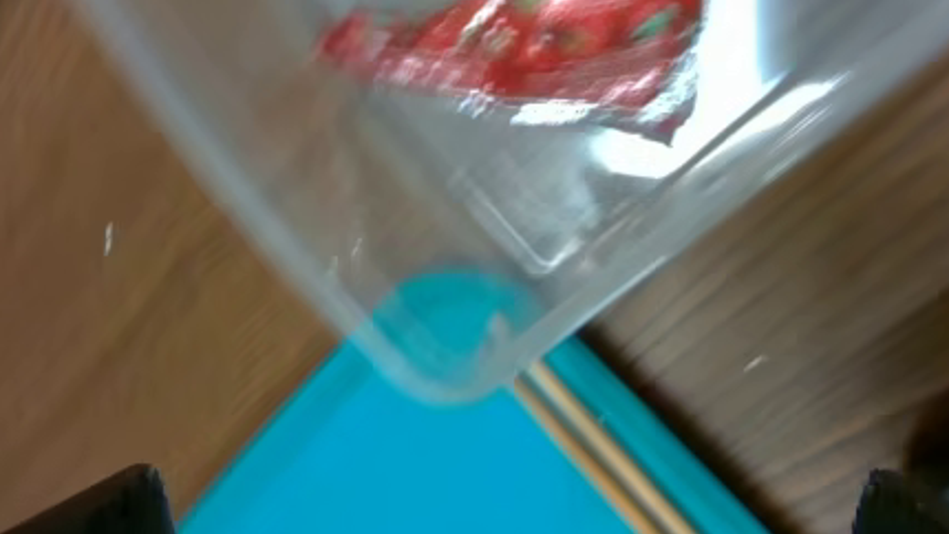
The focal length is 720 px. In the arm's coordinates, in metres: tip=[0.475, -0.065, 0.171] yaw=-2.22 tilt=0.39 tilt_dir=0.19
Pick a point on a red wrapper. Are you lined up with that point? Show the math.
Red wrapper: at (574, 34)
Going straight down, the gripper lands at: (652, 266)
Gap right in the image ≈ -0.026 m
Gap up in the image ≈ 0.079 m
Image right, in the arm's axes = (cos(yaw), sin(yaw)) = (cos(-2.22), sin(-2.22)) = (-0.605, -0.797)
Image up, in the arm's axes = (-sin(yaw), cos(yaw)) = (0.797, -0.605)
Move = gap right × image right + gap up × image up = -0.026 × (-0.605, -0.797) + 0.079 × (0.797, -0.605) = (0.079, -0.027) m
Goal = tip + move = (0.475, -0.065) + (0.079, -0.027) = (0.554, -0.092) m
Distance to move = √(0.079² + (-0.027)²) = 0.083 m
Lined up (within 0.02 m)? 0.083 ≥ 0.02, so no
